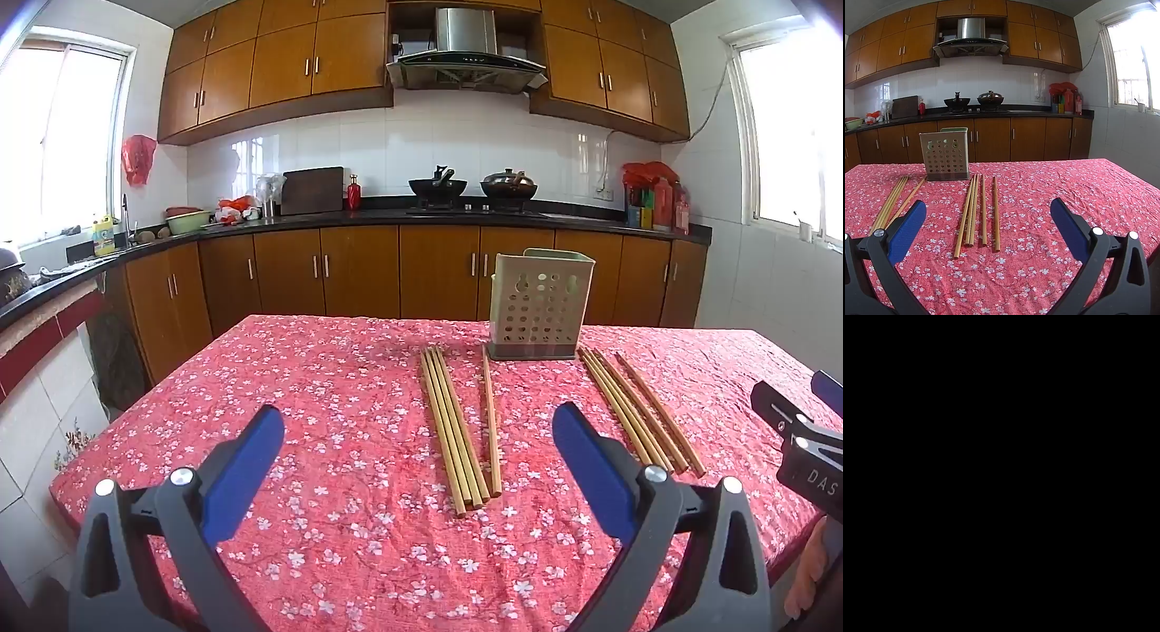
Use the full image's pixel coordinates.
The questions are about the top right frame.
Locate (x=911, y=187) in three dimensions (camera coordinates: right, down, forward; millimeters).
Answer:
(-255, 87, 362)

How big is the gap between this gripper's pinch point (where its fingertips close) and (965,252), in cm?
13.7

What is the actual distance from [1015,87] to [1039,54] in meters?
0.623

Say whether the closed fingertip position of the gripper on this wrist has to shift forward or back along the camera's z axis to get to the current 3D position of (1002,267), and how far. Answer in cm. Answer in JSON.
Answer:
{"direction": "forward", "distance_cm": 4.5}

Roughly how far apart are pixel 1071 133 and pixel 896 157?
7.020 feet

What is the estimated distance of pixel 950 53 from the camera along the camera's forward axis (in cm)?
151.4

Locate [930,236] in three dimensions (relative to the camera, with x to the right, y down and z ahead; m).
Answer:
(-0.123, 0.140, 0.214)

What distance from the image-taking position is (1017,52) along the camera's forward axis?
1.508 meters

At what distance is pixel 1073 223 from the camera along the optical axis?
75 mm

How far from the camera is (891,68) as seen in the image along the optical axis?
123.8 cm

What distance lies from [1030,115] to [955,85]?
112.3cm

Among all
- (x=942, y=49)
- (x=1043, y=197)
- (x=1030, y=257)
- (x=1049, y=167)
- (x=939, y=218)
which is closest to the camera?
(x=1030, y=257)

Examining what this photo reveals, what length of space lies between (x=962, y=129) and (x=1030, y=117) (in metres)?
1.282

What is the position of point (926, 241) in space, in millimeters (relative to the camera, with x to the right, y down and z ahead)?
(-126, 144, 203)

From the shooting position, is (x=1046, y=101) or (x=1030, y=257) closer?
(x=1030, y=257)

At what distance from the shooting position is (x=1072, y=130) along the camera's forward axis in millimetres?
1734

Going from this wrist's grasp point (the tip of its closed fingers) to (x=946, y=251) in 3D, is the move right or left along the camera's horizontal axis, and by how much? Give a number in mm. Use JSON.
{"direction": "left", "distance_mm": 75}

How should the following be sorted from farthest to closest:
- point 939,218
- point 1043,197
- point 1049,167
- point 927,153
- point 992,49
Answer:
point 992,49 > point 1049,167 > point 927,153 > point 1043,197 > point 939,218

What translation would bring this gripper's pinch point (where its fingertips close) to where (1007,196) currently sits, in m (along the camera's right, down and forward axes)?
(0.026, 0.058, 0.229)

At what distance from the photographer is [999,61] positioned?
183.7 cm

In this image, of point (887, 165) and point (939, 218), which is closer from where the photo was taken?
point (939, 218)

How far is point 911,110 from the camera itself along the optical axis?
172.5cm

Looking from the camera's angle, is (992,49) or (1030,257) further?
(992,49)

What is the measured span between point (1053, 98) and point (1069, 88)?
31.3 centimetres

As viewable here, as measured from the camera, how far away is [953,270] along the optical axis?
0.160 metres

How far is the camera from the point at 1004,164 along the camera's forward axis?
557mm

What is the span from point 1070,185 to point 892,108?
7.533ft
